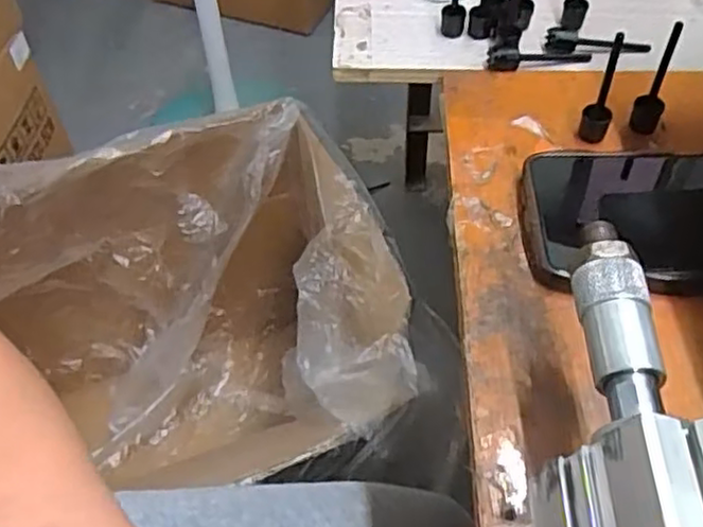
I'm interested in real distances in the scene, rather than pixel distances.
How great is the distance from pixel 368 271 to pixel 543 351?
0.388 metres

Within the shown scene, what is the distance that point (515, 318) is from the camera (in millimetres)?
313

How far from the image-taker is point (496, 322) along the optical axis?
1.026ft

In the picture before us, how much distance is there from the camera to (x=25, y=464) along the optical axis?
218mm

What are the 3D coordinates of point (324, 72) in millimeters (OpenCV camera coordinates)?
(-60, -444, 1670)

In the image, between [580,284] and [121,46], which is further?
[121,46]

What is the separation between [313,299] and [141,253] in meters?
0.280

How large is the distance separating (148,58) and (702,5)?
135.5 centimetres

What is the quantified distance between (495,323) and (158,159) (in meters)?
0.553

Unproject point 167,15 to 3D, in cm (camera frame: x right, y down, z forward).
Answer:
(-42.6, -57.6, 167.5)

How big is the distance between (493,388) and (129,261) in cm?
67.4

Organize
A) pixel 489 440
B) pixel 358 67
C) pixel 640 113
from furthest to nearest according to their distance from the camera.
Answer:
pixel 358 67, pixel 640 113, pixel 489 440

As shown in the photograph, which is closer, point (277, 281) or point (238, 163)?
point (238, 163)

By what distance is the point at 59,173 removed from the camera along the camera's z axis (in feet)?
2.380

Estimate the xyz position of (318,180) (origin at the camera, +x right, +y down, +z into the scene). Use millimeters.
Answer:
(-33, -87, 754)

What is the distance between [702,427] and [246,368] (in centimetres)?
86.5

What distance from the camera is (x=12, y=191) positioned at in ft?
2.356

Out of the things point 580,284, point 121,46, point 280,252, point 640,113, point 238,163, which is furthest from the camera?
point 121,46

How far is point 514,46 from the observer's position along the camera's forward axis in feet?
1.350

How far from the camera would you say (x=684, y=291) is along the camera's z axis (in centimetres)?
31.5

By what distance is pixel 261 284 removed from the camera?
0.983 metres

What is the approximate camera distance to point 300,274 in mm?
735

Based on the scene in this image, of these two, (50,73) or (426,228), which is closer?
(426,228)
